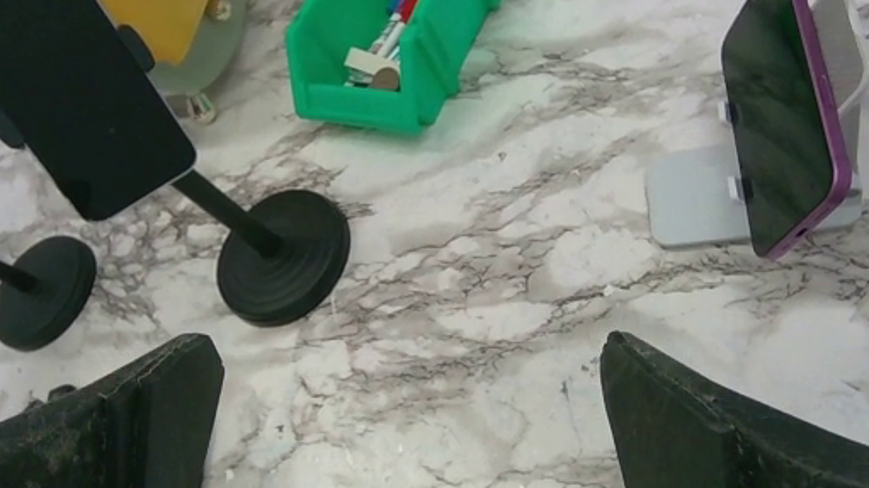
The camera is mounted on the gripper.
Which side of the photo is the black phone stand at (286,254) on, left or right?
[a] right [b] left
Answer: b
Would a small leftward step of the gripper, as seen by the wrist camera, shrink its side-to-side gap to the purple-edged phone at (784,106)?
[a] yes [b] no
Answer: b
